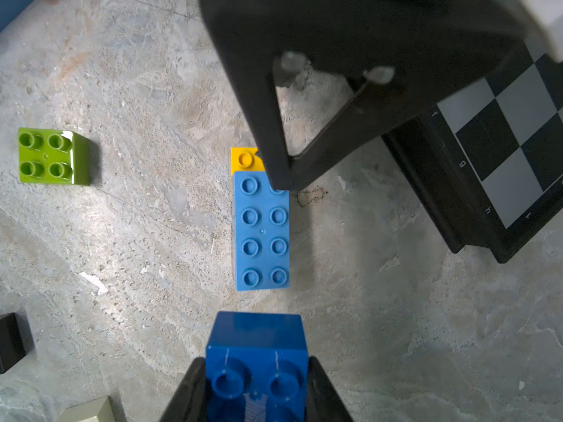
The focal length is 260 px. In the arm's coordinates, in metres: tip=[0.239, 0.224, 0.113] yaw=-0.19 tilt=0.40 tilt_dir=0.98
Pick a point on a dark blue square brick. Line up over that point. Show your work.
Dark blue square brick: at (256, 378)
Spot straight below the gripper: (253, 370)
Offset right in the image ≈ -0.003 m
Offset up in the image ≈ 0.009 m (measured in the arm's xy plane; from this camera angle, the point appears below the landing spot)
Image right, in the arm's axes = (cos(yaw), sin(yaw)) = (cos(-0.19), sin(-0.19)) = (0.982, -0.189)
Image up, in the arm's axes = (-sin(yaw), cos(yaw)) = (0.189, 0.982)
Move = offset right × image right + offset up × image up = -0.003 × (0.982, -0.189) + 0.009 × (0.189, 0.982) = (-0.001, 0.009) m
Goal = tip + move = (0.239, 0.224) + (-0.001, 0.009) = (0.238, 0.233) m
Length of the move = √((-0.001)² + 0.009²) = 0.009 m
Lined up before moving (within 0.02 m)? 0.009 < 0.02, so yes
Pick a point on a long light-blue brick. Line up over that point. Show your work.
Long light-blue brick: at (261, 232)
Spot straight below the gripper: (253, 370)
Offset right in the image ≈ 0.012 m
Offset up in the image ≈ 0.042 m
Image right, in the arm's axes = (cos(yaw), sin(yaw)) = (cos(-0.19), sin(-0.19)) = (0.982, -0.189)
Image up, in the arm's axes = (-sin(yaw), cos(yaw)) = (0.189, 0.982)
Move = offset right × image right + offset up × image up = 0.012 × (0.982, -0.189) + 0.042 × (0.189, 0.982) = (0.020, 0.039) m
Goal = tip + move = (0.239, 0.224) + (0.020, 0.039) = (0.259, 0.263) m
Length of the move = √(0.020² + 0.039²) = 0.044 m
Lined up before moving (within 0.02 m)? 0.044 ≥ 0.02, so no
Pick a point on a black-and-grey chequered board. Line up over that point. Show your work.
Black-and-grey chequered board: at (530, 137)
Spot straight below the gripper: (253, 370)
Offset right in the image ≈ 0.222 m
Offset up in the image ≈ 0.103 m
Image right, in the arm's axes = (cos(yaw), sin(yaw)) = (cos(-0.19), sin(-0.19)) = (0.982, -0.189)
Image up, in the arm's axes = (-sin(yaw), cos(yaw)) = (0.189, 0.982)
Move = offset right × image right + offset up × image up = 0.222 × (0.982, -0.189) + 0.103 × (0.189, 0.982) = (0.237, 0.059) m
Goal = tip + move = (0.239, 0.224) + (0.237, 0.059) = (0.476, 0.283) m
Length of the move = √(0.237² + 0.059²) = 0.244 m
Lined up before moving (within 0.02 m)? 0.244 ≥ 0.02, so no
